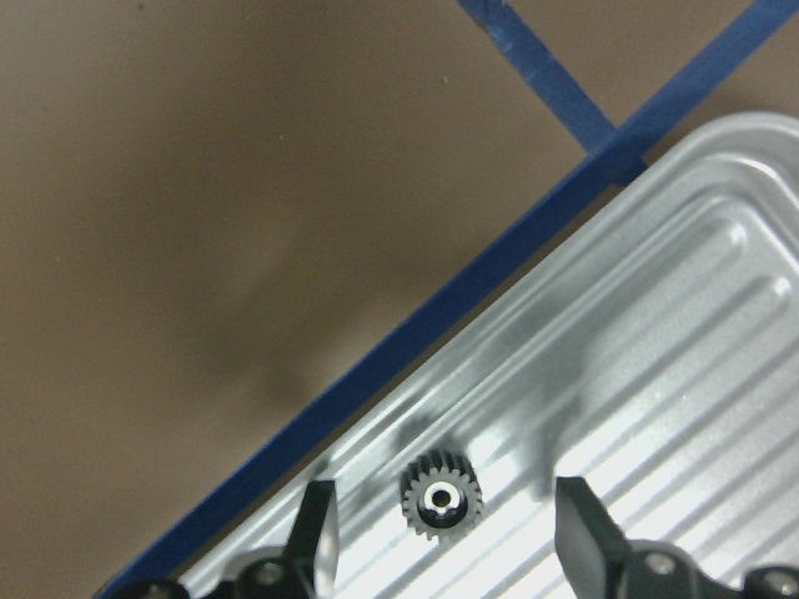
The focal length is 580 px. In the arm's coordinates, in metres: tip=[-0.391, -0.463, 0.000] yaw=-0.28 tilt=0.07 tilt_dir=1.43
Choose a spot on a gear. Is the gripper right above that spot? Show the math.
Gear: at (440, 489)
Going straight down, the gripper lands at: (446, 512)
Offset right in the picture: about -0.002 m
Offset up in the picture: about 0.009 m
Picture right, in the arm's axes = (cos(yaw), sin(yaw)) = (cos(-0.28), sin(-0.28)) = (0.961, -0.276)
Picture up, in the arm's axes = (-sin(yaw), cos(yaw)) = (0.276, 0.961)
Move = offset right * picture right + offset up * picture up = -0.002 * (0.961, -0.276) + 0.009 * (0.276, 0.961) = (0.001, 0.009) m
New position = tip + move = (-0.391, -0.463) + (0.001, 0.009) = (-0.390, -0.454) m
Distance to move = sqrt(0.001^2 + 0.009^2) = 0.009 m
Lined up (within 0.02 m)? 0.009 < 0.02, so yes
